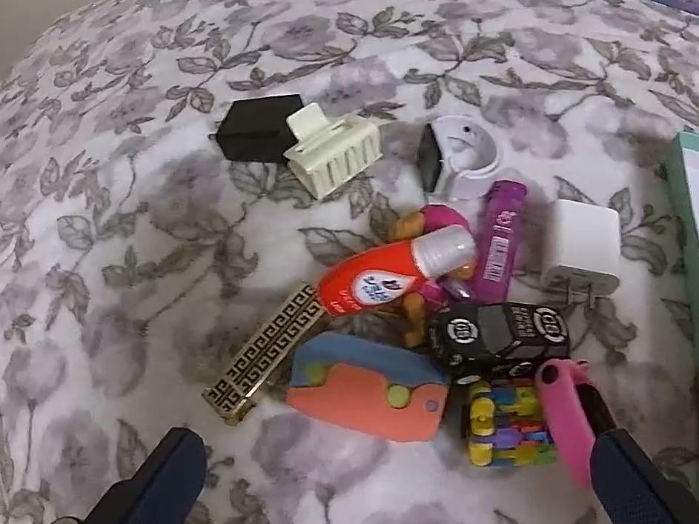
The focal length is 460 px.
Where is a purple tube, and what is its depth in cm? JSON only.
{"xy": [506, 199], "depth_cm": 24.9}
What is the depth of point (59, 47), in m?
0.424
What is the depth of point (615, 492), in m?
0.092
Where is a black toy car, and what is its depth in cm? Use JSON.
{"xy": [506, 339], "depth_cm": 18.5}
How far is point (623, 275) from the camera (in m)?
0.237
